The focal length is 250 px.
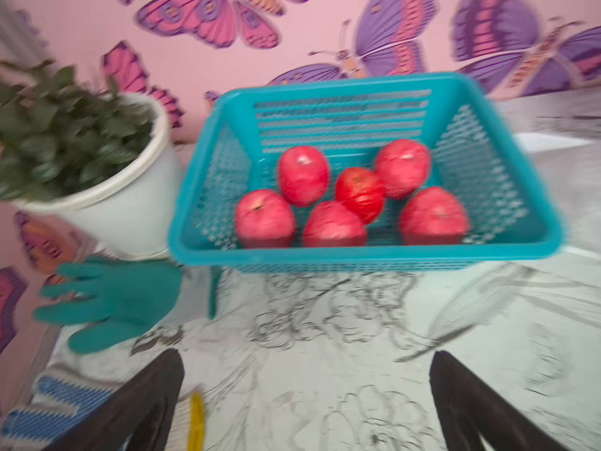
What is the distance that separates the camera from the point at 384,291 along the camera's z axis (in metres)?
0.295

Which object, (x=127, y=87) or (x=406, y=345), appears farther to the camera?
(x=127, y=87)

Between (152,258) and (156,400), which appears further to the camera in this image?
(152,258)

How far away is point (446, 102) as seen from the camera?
342mm

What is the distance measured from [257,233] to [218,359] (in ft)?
0.440

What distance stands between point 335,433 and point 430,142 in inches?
14.67

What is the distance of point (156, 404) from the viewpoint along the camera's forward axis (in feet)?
0.273

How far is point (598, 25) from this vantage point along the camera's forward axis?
39.2 centimetres

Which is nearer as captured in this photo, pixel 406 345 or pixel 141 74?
pixel 406 345

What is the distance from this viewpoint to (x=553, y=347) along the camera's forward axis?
24.6 cm

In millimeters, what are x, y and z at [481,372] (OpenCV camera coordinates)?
(177, 134, 243)

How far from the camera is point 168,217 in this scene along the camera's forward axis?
0.314m

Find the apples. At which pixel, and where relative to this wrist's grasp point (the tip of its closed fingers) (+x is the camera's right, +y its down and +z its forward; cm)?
(359, 192), offset (6.8, -8.6, 20.3)

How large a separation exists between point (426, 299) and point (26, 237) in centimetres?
52.9

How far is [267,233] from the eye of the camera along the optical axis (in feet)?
0.921

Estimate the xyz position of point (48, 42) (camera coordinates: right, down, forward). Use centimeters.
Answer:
(-36.8, -25.2, 37.4)

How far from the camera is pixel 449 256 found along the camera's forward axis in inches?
7.77

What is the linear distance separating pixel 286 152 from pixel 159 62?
0.265 m
